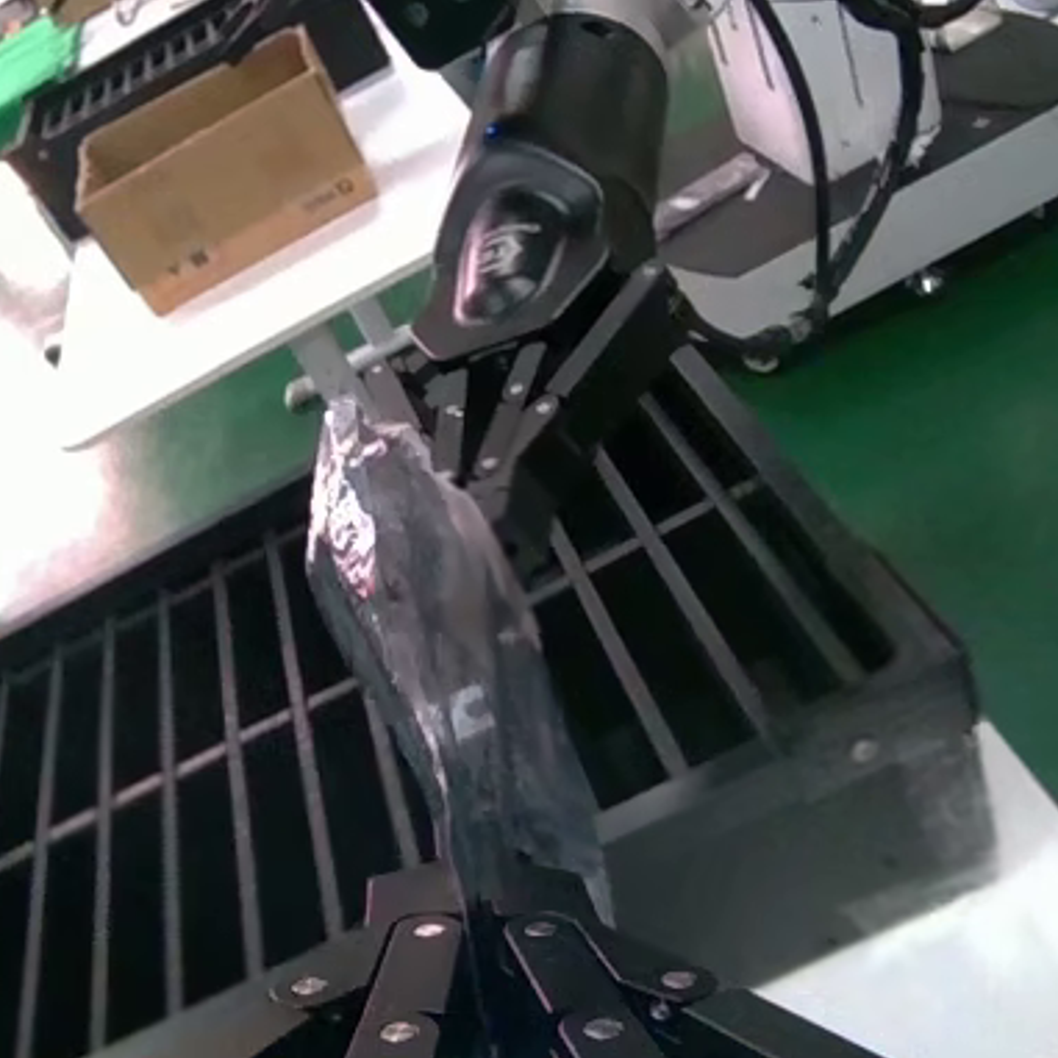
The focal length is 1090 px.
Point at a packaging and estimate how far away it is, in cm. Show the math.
Pixel: (240, 162)
Edges: (98, 239), (337, 109)
Size in the image = sqrt((337 - 98)^2 + (239 - 109)^2) = 272 px
Real size: about 30.3 cm
Depth = focal length * real size / size in the image = 1090 * 30.3 / 272 = 121.4 cm
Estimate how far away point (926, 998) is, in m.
0.451
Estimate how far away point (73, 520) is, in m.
2.542
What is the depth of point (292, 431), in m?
2.406
